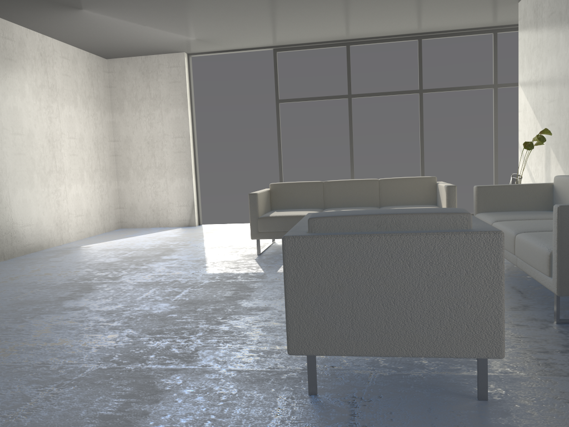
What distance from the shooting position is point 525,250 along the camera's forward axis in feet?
9.07

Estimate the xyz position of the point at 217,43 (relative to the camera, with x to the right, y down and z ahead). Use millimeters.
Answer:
(-895, -2275, 6584)

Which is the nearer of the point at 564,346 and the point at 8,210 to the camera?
the point at 564,346

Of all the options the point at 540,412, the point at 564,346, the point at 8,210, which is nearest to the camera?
the point at 540,412

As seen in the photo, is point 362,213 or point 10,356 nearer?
point 362,213

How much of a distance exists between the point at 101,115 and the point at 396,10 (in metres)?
4.24

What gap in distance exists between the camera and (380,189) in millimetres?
5008

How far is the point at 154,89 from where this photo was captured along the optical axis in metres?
7.14

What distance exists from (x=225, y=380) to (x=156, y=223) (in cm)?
566

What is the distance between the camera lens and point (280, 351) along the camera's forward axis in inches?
88.6

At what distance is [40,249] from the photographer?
18.5 feet

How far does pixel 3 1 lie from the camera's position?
4642mm

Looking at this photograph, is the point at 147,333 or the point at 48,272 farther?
the point at 48,272

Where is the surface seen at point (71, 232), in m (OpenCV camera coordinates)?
(-2.69, 0.24, 6.24)

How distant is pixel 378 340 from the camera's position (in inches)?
68.0

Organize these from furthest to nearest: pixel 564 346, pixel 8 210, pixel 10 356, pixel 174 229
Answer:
pixel 174 229
pixel 8 210
pixel 10 356
pixel 564 346

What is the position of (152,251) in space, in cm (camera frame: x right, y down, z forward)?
(-139, 40, 520)

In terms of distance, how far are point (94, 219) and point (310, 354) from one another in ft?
18.7

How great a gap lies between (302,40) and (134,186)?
10.5 feet

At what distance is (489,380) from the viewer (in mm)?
1860

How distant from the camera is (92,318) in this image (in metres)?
2.90

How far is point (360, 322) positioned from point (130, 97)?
638 centimetres

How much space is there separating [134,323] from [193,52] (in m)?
5.20
